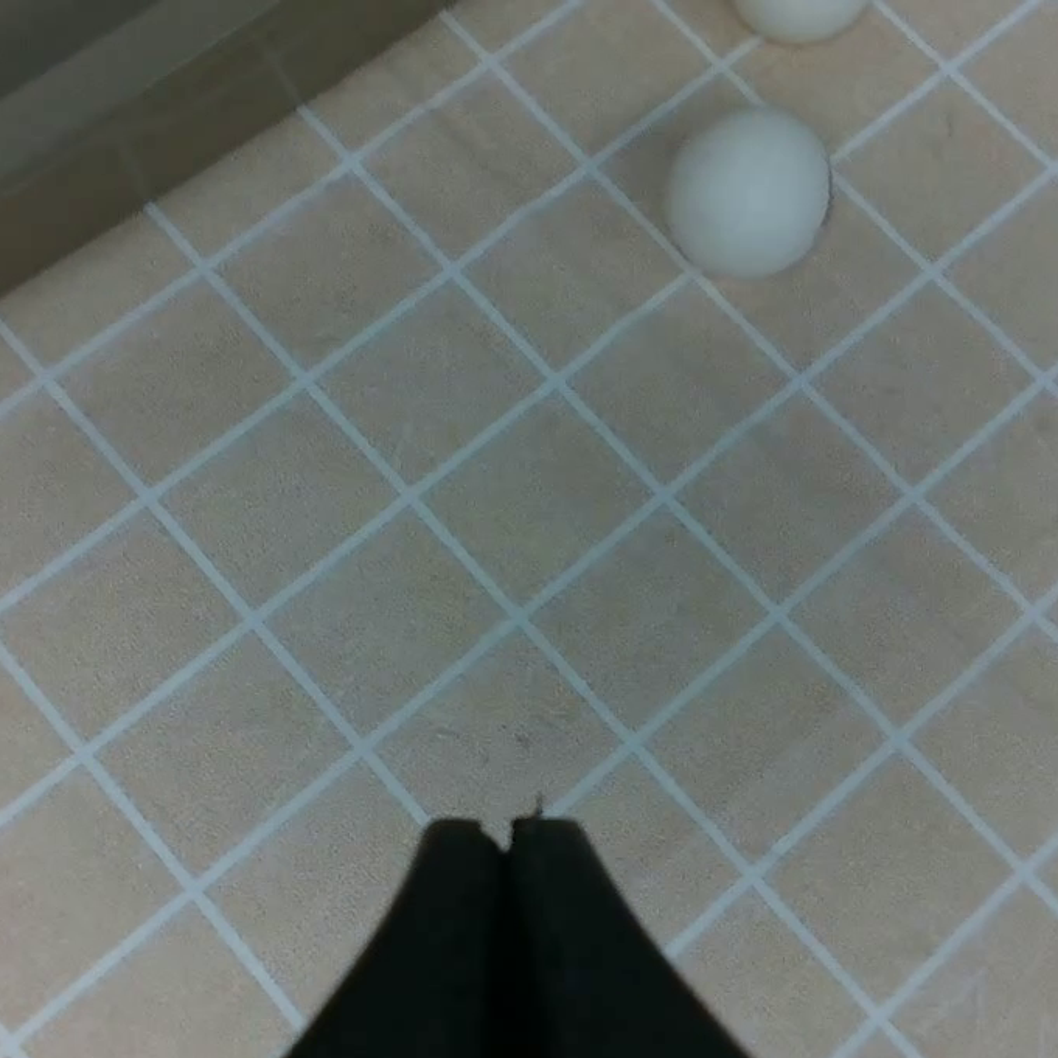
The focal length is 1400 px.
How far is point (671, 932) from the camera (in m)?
0.310
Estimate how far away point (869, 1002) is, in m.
0.308
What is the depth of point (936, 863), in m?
0.318
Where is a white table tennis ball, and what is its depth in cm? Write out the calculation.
Position in the image: (752, 173)
Edges: (748, 109), (748, 277)
Span in the image = 277 − 109 = 168 px
Actual span ≈ 3.9 cm
Distance = focal length × actual span / span in the image = 1400 × 3.9 / 168 = 32.5 cm
